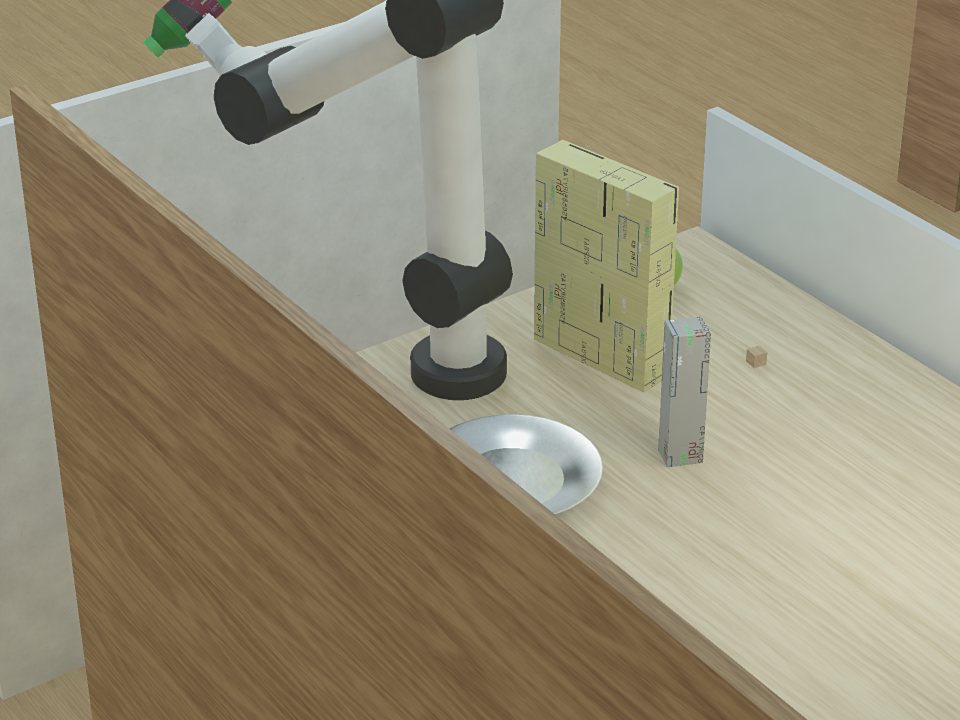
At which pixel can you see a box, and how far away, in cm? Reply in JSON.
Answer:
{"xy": [684, 391], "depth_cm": 267.3}

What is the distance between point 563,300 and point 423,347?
197 millimetres

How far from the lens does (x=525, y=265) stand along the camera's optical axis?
3.596 metres

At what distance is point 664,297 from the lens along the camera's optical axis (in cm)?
282.4

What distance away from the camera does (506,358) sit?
2.888 metres

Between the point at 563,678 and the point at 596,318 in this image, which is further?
the point at 596,318

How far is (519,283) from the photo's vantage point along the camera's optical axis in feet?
11.834

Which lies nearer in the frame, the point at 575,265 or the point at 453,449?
the point at 453,449

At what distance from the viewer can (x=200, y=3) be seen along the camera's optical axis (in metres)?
2.952

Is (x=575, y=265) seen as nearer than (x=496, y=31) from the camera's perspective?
Yes

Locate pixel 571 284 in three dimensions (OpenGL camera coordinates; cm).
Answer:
(12.1, 10.0, -288.6)

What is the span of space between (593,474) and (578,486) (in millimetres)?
26

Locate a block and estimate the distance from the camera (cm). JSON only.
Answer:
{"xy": [756, 356], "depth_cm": 291.4}

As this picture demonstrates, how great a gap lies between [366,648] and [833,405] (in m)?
0.929

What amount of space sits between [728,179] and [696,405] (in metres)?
0.594

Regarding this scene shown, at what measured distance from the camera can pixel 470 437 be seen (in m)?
2.764

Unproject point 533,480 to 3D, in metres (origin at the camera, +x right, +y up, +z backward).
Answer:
(0.066, -0.149, -2.702)

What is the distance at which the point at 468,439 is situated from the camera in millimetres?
2762

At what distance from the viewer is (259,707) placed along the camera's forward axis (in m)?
2.448
